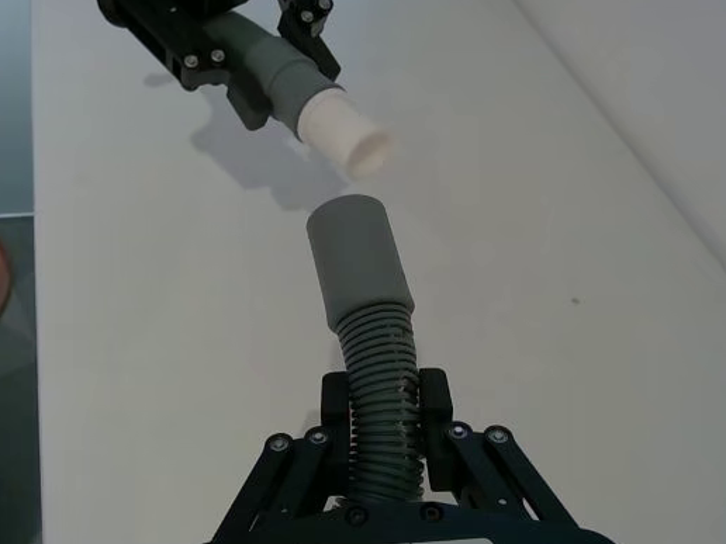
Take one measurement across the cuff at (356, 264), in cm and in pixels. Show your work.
Real span ≈ 3.5 cm
Edge pixels: (338, 199), (368, 306)
Apparent span = √((368 − 338)² + (306 − 199)²) = 111 px
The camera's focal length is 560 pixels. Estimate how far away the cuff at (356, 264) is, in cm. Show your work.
Distance from the camera = focal length × real span ÷ apparent span = 560 × 3.5 ÷ 111 = 17.7 cm
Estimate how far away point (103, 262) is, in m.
0.296
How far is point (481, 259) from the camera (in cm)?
36.2
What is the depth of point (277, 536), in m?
0.110
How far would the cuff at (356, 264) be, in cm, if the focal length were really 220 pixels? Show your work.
Distance from the camera = focal length × real span ÷ apparent span = 220 × 3.5 ÷ 111 = 6.9 cm
